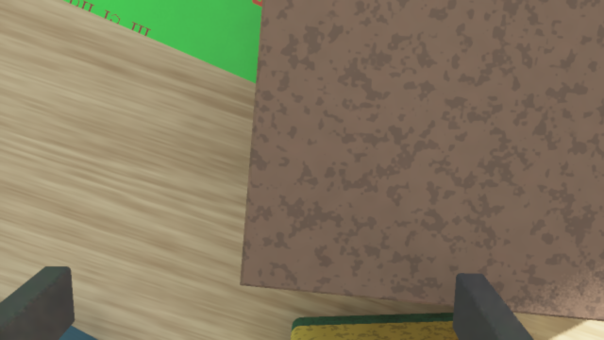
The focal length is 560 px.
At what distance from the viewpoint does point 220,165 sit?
0.19m

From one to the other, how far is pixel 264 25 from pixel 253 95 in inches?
2.22

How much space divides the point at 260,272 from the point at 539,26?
8.5 centimetres

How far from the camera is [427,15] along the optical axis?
126 millimetres

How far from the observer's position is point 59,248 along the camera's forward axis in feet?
0.63

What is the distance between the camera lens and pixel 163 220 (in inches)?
7.45

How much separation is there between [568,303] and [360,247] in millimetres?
52

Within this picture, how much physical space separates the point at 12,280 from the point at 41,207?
0.03m

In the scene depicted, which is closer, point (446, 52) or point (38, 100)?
point (446, 52)

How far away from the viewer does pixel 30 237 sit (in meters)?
0.19

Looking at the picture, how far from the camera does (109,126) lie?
185mm

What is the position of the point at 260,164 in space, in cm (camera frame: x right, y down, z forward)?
(-1.0, -0.1, 13.2)

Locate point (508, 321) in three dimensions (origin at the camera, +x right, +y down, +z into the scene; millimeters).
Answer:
(38, 28, 104)

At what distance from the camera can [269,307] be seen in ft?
0.63

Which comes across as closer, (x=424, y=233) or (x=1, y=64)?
(x=424, y=233)

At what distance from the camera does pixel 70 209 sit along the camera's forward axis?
190mm

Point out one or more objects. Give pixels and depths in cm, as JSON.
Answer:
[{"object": "box", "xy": [429, 151], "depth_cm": 13.0}]
